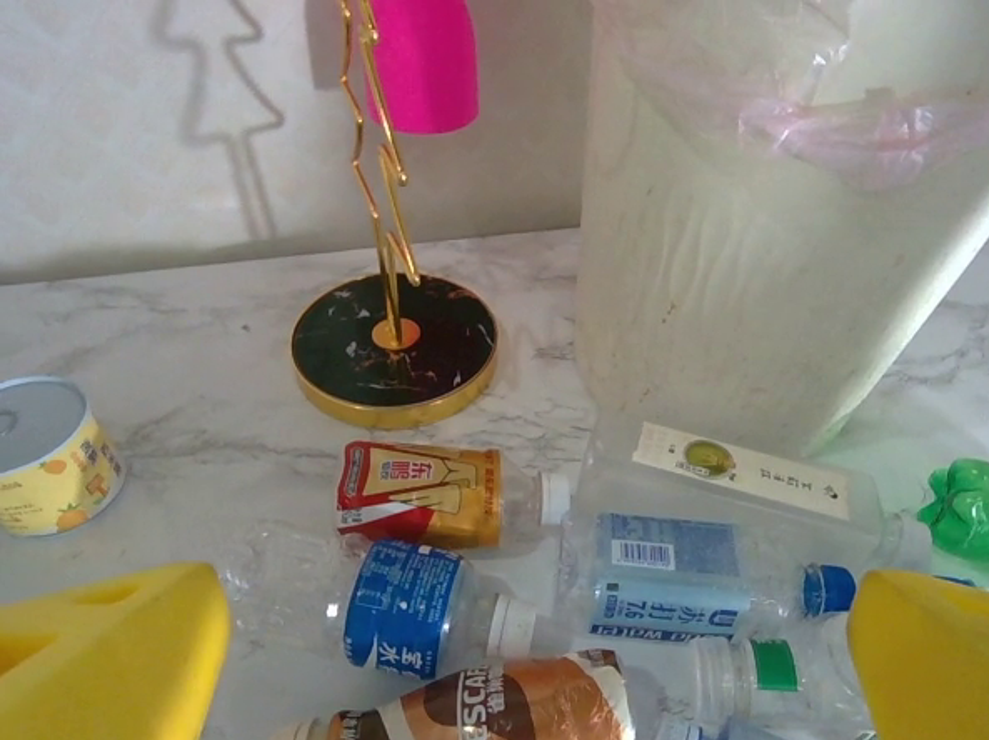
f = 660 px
Question: How far should the end effector advance along its axis to be level with the green bottle? Don't use digits.
Answer: Twenty-three centimetres.

Question: I need to line up with the green bottle. How far sideways? Don't use digits.
Answer: Right: twenty-six centimetres.

